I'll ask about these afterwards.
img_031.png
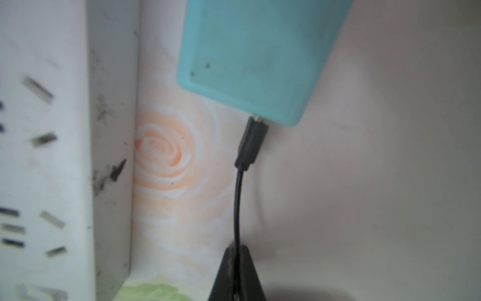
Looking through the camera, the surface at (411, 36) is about 6.8 cm away.
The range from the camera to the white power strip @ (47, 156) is 5.5 cm.
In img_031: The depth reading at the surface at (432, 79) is 7.3 cm.
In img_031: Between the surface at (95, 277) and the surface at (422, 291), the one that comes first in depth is the surface at (95, 277).
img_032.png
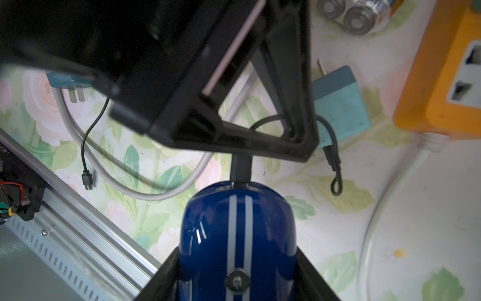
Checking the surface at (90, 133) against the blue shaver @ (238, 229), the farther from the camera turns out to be the surface at (90, 133).
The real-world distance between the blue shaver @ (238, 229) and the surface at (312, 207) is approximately 11.9 cm.
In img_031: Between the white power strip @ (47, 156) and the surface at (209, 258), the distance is 8.9 cm.
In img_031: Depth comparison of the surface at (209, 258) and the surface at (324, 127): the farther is the surface at (209, 258).
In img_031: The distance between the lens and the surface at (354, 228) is 9.7 cm.
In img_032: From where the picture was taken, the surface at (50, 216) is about 24.2 cm away.
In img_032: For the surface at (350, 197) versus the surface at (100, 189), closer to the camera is the surface at (350, 197).
